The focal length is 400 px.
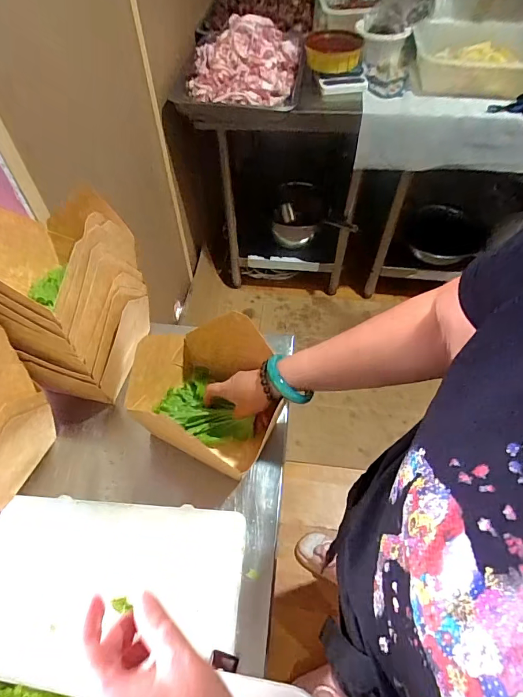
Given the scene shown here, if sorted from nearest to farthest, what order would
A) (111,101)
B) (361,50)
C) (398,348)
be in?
1. (398,348)
2. (111,101)
3. (361,50)

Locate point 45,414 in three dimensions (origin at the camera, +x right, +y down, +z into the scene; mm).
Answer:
(-291, 90, 529)

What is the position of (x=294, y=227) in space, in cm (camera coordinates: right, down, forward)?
(13.2, -47.5, 164.0)

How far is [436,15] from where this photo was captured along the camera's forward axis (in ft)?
3.925

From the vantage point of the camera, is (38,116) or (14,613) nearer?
(14,613)

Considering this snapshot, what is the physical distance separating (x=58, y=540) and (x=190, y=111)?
113.3 cm

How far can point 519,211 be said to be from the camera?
1.619 metres

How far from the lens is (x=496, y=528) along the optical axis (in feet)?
0.668

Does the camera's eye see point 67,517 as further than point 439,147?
No

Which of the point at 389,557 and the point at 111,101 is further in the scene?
the point at 111,101

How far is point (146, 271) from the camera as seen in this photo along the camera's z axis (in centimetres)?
146.5

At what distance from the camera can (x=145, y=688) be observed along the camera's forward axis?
0.651 feet

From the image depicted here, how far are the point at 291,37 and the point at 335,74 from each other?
28.7 cm

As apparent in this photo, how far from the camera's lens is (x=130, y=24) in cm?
90.5

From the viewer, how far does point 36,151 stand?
1196 millimetres

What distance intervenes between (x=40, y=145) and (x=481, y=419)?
136.1 cm

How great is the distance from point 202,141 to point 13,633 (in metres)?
1.406

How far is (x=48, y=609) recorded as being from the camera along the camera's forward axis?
1.436 feet

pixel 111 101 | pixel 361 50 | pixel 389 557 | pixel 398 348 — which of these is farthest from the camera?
pixel 361 50

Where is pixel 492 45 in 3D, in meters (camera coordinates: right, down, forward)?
(0.637, -0.830, 1.187)

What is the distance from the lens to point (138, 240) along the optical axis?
4.603 ft

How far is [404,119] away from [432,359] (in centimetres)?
94.2

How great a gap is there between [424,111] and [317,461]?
3.509 ft
